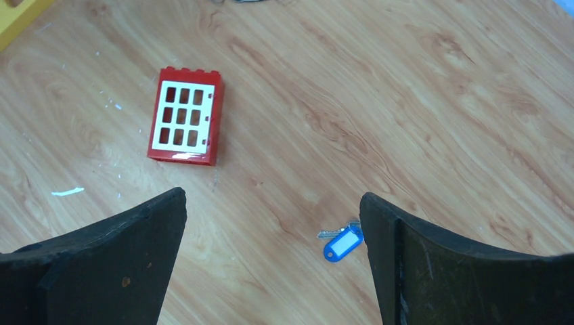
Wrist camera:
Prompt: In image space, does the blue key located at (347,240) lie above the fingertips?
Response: No.

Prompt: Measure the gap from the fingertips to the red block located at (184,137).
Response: About 7.0 in.

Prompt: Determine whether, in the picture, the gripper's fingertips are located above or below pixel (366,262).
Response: Above.

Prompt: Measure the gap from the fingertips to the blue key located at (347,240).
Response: About 7.7 in.

